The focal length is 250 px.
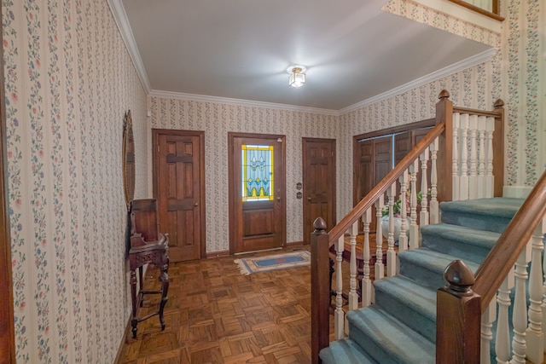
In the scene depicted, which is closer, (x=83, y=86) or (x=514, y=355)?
(x=514, y=355)

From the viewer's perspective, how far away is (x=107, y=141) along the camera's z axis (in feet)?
5.31

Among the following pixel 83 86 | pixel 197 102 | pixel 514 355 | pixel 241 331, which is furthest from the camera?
pixel 197 102

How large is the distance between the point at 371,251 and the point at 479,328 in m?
1.28

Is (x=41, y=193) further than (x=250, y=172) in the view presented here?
No

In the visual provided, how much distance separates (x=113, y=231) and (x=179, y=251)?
88.3 inches

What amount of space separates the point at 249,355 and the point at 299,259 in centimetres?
215

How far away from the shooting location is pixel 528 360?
3.92 ft

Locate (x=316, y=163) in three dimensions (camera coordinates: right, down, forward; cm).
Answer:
(81, -35, 472)

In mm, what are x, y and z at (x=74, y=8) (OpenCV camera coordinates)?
(-879, -768, 1109)

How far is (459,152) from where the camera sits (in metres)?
2.29

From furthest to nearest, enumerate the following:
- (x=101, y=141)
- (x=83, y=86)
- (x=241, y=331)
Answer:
1. (x=241, y=331)
2. (x=101, y=141)
3. (x=83, y=86)

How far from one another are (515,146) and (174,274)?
13.6 ft

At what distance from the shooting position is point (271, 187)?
14.4 ft

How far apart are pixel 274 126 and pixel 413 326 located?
3.49m

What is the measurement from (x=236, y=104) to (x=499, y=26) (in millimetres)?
3303

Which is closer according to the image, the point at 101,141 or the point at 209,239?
the point at 101,141

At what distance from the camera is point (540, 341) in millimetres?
1125

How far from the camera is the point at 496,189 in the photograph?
8.11ft

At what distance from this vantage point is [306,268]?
3.51 m

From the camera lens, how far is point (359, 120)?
4391 mm

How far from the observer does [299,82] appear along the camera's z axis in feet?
9.46

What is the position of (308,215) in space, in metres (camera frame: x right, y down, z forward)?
(0.67, 0.63, 4.70)
